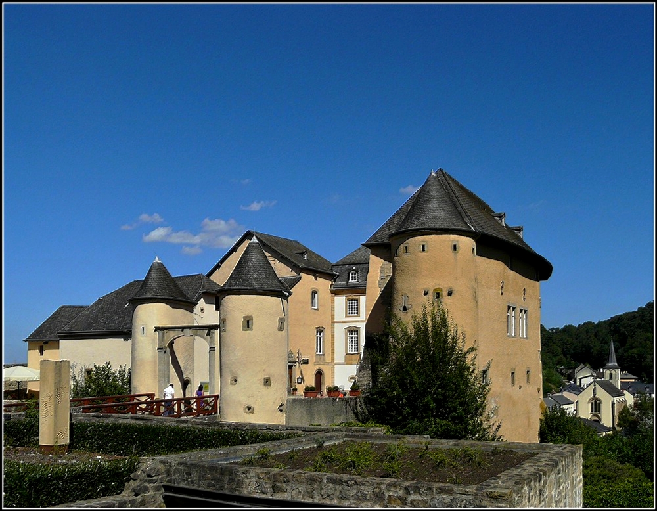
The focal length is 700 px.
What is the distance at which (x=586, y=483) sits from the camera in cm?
3008

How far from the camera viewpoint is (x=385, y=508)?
31.6 ft

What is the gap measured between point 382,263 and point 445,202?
502cm

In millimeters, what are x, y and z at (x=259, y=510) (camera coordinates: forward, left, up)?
(9742, 969, -3559)

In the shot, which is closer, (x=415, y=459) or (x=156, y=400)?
(x=415, y=459)

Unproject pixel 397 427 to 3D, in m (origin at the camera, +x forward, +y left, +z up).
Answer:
(22.23, -2.19, -5.50)

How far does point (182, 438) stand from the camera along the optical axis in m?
17.0

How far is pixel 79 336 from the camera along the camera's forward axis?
39.2m

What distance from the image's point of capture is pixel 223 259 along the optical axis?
44062 mm

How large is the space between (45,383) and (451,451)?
29.7 ft

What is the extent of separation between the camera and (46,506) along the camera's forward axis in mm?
10141

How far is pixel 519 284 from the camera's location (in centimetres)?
3009

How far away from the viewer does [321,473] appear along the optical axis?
1022 cm

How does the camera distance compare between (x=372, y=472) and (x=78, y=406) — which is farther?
(x=78, y=406)

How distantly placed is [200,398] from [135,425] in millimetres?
8453

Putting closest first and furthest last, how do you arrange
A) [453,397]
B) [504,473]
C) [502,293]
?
[504,473]
[453,397]
[502,293]

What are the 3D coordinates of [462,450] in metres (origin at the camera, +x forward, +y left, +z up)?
(12.97, -2.50, -3.63)

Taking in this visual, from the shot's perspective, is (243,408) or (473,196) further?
(473,196)

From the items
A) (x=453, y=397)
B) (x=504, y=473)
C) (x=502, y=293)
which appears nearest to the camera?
(x=504, y=473)

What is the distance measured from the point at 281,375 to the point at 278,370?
9.0 inches

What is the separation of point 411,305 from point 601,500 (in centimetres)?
1062

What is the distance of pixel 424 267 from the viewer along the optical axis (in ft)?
79.6

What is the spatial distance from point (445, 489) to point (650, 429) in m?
70.8
